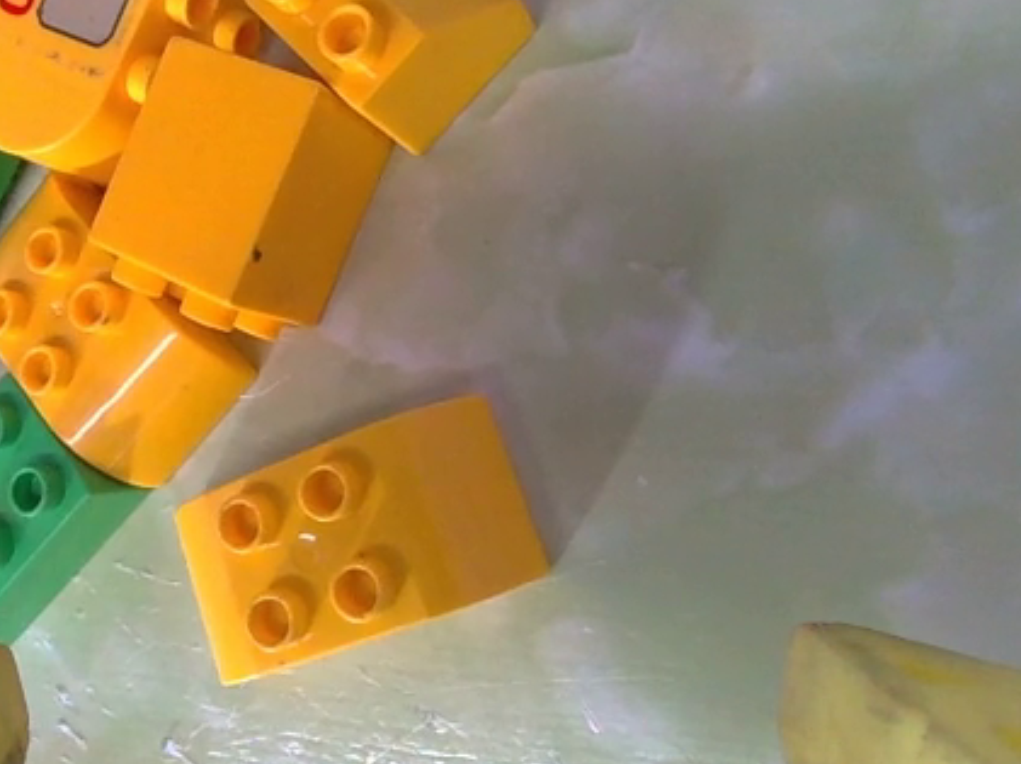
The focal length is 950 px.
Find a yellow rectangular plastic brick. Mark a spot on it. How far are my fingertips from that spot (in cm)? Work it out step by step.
Where the fingertips would meet: at (400, 681), depth ≈ 9.3 cm
Yellow rectangular plastic brick: at (389, 527), depth ≈ 14.8 cm
Ahead = object depth − fingertip depth = 14.8 − 9.3 = 5.5 cm
Right of the fingertips ≈ -0.1 cm
Down from the fingertips ≈ -0.3 cm
Straight-line distance = √(ahead² + right² + down²) = √(5.5² + (-0.1)² + (-0.3)²) = 5.5 cm
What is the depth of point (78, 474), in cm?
17.3
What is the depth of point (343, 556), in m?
0.150
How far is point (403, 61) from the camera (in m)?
0.147
